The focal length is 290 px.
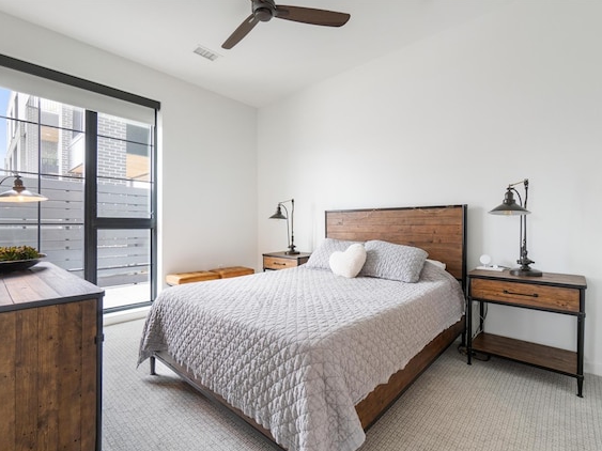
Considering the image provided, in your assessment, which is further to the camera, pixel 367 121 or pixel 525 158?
pixel 367 121

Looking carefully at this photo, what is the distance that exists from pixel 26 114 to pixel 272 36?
2578 mm

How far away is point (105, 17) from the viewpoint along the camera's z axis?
274 cm

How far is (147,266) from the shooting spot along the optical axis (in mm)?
3899

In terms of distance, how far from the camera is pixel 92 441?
1.34 m

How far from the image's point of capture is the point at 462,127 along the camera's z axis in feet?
8.97

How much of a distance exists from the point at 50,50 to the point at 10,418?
11.0 feet

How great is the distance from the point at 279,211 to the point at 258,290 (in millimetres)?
1932

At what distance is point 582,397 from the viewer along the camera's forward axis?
1846 millimetres

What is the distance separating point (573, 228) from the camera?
2.20 meters

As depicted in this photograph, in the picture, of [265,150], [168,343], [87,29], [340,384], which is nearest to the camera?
[340,384]

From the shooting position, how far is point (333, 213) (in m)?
3.72

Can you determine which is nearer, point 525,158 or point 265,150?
point 525,158

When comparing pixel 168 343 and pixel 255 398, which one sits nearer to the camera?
pixel 255 398

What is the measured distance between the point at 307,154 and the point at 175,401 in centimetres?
318

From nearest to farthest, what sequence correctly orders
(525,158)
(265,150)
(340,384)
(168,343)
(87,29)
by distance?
(340,384), (168,343), (525,158), (87,29), (265,150)

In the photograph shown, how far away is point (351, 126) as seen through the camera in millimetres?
3601

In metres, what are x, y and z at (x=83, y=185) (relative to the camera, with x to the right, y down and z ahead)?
(-2.39, -0.44, 3.34)

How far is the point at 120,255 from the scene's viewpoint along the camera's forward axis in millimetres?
3649

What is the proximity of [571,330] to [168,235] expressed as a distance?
4175 millimetres

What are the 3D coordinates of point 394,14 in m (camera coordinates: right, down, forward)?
(0.83, -1.86, 2.57)

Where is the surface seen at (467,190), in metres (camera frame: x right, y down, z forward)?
(1.57, -0.33, 2.70)

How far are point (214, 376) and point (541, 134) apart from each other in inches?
117
